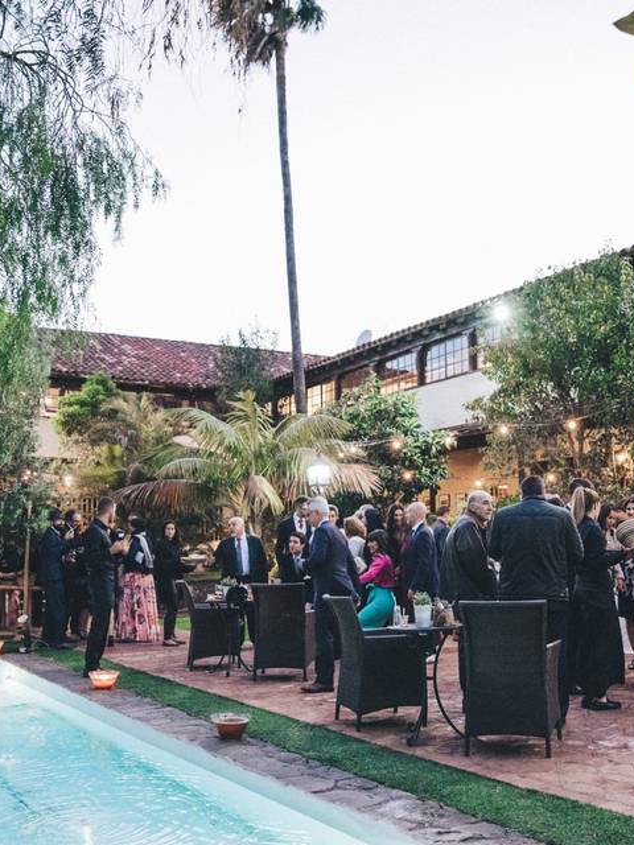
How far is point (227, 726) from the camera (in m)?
5.859
